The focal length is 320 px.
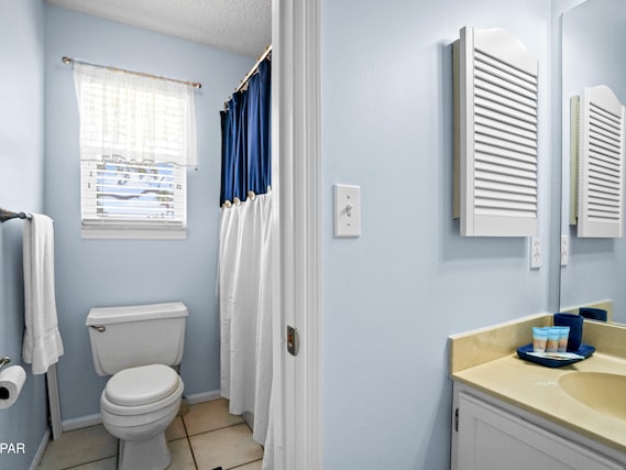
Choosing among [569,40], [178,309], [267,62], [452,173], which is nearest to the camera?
[452,173]

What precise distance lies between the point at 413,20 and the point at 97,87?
1920 millimetres

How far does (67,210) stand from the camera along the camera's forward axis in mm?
1888

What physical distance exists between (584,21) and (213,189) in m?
2.10

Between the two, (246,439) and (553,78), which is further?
(246,439)

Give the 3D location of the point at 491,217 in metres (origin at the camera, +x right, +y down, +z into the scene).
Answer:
(0.58, -0.06, 1.08)

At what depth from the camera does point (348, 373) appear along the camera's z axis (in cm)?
84

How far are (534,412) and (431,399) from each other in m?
0.26

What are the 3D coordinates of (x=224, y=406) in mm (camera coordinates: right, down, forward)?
(-611, 1185, 2209)

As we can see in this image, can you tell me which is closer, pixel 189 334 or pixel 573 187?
pixel 573 187

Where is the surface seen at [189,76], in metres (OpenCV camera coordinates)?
(-0.86, -1.10, 2.22)

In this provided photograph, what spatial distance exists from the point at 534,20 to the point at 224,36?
177 cm

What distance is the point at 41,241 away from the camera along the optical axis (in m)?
1.40

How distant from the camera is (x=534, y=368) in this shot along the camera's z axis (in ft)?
3.59

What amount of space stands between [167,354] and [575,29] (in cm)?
255

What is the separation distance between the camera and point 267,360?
1652 millimetres

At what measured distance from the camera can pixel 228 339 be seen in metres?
2.13

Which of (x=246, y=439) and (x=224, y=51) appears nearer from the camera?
(x=246, y=439)

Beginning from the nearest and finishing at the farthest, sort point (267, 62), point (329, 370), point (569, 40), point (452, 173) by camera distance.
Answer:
point (329, 370) → point (452, 173) → point (569, 40) → point (267, 62)

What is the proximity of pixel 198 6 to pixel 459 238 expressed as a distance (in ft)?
6.32

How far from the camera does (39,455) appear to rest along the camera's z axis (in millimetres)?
1603

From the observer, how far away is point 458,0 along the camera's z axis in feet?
3.51

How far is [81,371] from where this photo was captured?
194 cm
